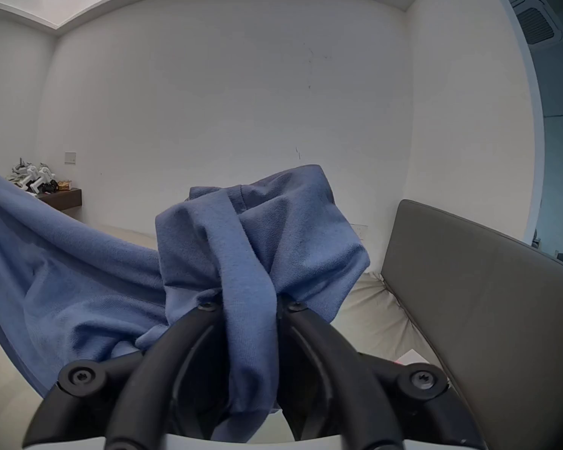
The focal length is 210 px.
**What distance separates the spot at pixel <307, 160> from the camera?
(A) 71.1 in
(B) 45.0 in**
B

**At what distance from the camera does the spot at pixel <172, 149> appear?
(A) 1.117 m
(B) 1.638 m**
A

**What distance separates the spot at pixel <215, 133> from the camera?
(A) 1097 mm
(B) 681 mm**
A

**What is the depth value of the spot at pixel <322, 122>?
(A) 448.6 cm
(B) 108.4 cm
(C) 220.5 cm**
B

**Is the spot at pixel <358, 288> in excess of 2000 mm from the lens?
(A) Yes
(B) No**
B

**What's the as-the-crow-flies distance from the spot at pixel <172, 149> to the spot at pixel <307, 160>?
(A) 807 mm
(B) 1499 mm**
A

